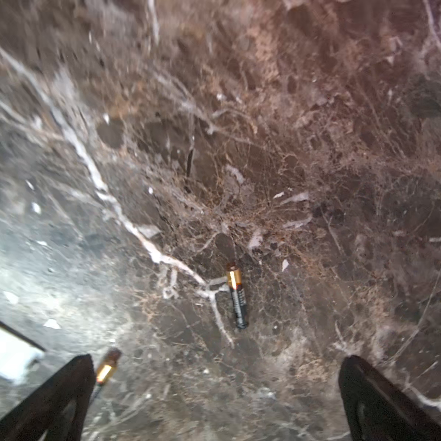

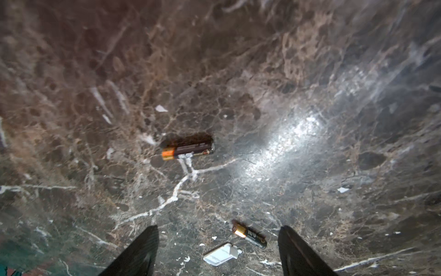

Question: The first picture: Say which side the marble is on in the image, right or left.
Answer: left

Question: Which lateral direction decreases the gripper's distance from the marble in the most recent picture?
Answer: right

